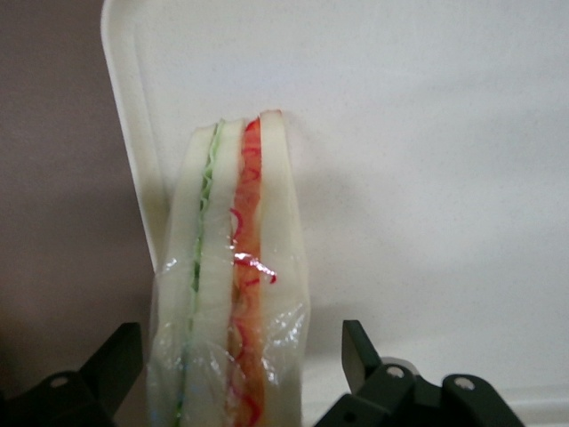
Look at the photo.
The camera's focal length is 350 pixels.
What distance is there between the tray at column 426, row 178 and the point at column 540, row 136 in inches?
2.3 in.

what's the real distance the point at column 139, row 113 to the sandwich at column 232, row 294
In inches, please.
4.5 in.

The point at column 540, row 136 or the sandwich at column 232, row 294: which one is nearer the camera?
The sandwich at column 232, row 294.

